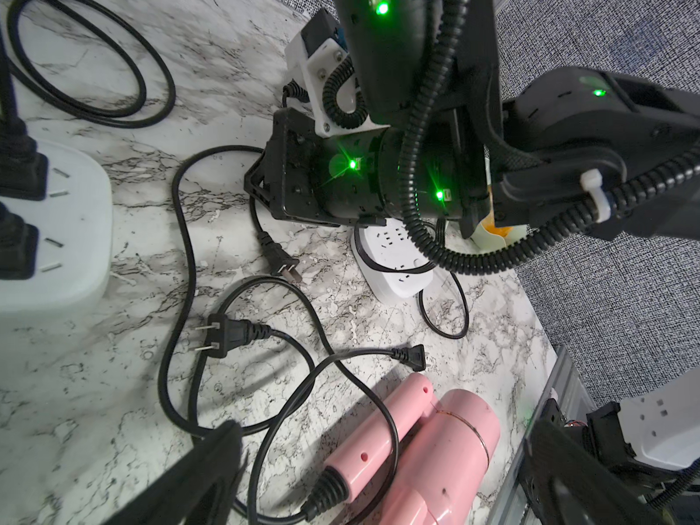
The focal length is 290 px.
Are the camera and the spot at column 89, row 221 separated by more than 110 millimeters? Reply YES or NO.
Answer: YES
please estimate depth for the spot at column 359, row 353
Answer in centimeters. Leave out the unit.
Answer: 28.1
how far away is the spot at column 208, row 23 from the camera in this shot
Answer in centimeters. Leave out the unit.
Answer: 34.3
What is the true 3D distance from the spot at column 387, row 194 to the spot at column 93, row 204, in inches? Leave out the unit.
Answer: 6.7
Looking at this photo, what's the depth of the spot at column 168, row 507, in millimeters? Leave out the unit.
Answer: 74
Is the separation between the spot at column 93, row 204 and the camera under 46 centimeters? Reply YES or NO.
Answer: YES
